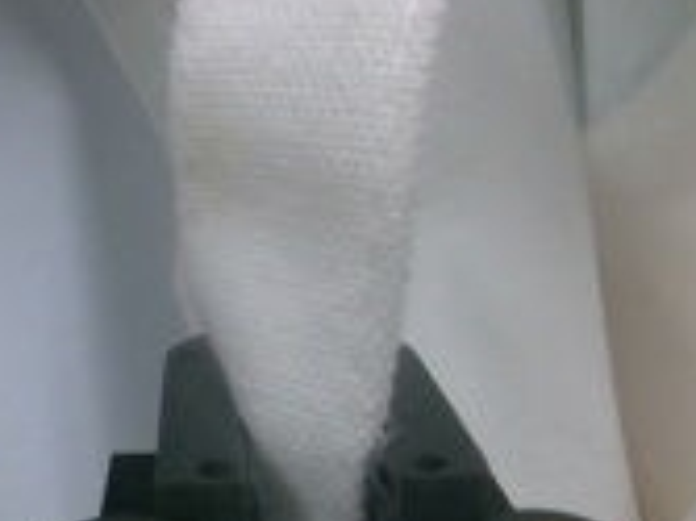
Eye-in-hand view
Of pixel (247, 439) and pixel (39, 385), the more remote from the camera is pixel (39, 385).
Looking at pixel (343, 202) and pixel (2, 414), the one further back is pixel (2, 414).
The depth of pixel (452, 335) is 7.5 inches.
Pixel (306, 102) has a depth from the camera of 3.3 inches.
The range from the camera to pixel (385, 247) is 3.2 inches.
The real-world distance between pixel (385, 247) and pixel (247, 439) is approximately 0.9 inches.
